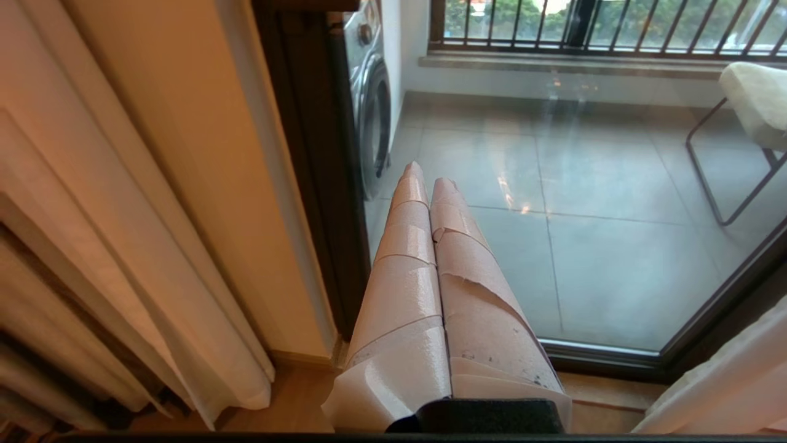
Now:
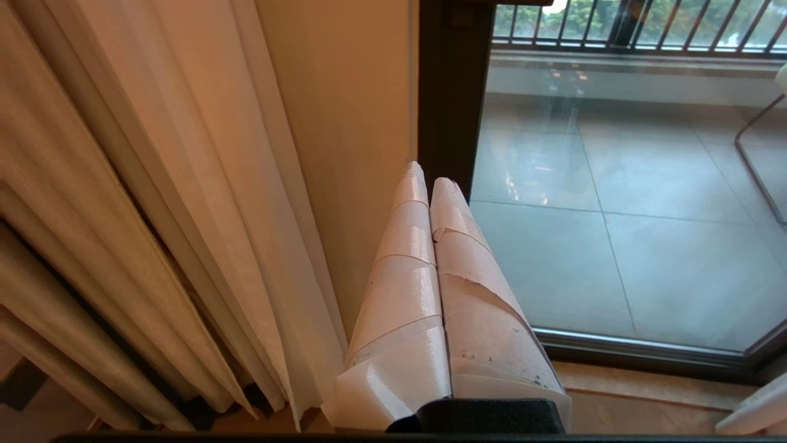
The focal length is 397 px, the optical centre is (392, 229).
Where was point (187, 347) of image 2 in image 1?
[78, 347]
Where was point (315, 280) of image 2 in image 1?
[198, 281]
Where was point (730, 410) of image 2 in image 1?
[643, 409]
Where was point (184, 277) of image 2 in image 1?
[49, 277]
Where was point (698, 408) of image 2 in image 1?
[610, 407]
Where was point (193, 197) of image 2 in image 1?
[13, 198]
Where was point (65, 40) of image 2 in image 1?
out of view
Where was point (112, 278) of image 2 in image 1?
out of view
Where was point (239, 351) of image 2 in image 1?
[138, 350]
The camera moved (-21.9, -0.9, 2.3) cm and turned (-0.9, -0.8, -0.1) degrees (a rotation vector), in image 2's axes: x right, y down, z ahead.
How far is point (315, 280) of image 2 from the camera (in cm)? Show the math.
Same point in image 1: (198, 281)
Lens distortion: small
With the camera's turn undone = (198, 281) rotated by (0.9, 0.8, 0.1) degrees = (205, 274)
Disparity in x = 205 - 315 = -110 px
Pixels from centre = 205 - 392 = -187 px
Depth = (focal length × move right - pixels from centre × move ahead) / disparity = (397 × (-21.9) - (-187) × 2.3) / (-110) = (-8694.3 - (-430.1)) / (-110) = -8264.2 / (-110) = 75.1 cm
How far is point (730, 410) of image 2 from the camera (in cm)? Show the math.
Same point in image 1: (643, 409)
Lens distortion: too large to triangulate
Estimated depth ≈ 107.0 cm
